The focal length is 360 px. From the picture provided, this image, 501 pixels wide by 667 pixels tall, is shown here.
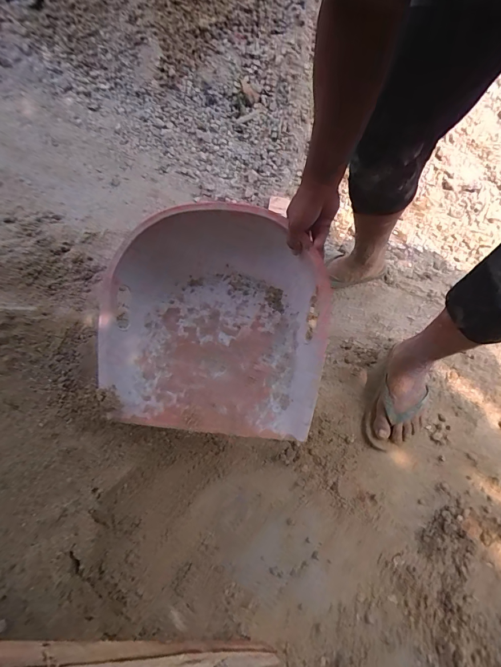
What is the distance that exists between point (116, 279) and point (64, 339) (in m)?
0.263

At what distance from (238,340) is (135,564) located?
1.425 feet

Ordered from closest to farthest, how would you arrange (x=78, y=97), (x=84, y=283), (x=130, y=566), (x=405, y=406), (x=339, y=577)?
(x=130, y=566) < (x=339, y=577) < (x=405, y=406) < (x=84, y=283) < (x=78, y=97)

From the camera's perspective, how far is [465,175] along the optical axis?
1.090 m

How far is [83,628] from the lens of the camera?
510 millimetres

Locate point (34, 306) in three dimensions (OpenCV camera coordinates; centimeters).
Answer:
(-52.0, -6.5, 86.9)

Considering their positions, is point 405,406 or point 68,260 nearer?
point 405,406

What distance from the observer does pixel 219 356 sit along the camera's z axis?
71.6cm

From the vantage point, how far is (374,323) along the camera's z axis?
93.4 cm

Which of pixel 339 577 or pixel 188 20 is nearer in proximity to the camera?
pixel 339 577

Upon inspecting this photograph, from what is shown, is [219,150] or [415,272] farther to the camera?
[219,150]

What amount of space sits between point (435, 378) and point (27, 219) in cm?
121.0

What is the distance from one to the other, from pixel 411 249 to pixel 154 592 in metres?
1.006

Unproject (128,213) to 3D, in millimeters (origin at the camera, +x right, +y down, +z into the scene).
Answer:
(-378, -371, 1114)

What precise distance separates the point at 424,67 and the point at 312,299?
37.2 centimetres

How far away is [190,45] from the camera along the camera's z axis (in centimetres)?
122.9

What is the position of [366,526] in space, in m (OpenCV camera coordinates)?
(0.237, 0.396, 0.740)

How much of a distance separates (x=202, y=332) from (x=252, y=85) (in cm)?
93.5

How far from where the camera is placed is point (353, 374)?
2.859ft

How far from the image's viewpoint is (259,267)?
0.768 m

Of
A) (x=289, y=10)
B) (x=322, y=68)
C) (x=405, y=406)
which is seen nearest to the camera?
(x=322, y=68)

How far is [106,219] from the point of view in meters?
1.099

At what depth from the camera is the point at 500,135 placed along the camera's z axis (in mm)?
1132
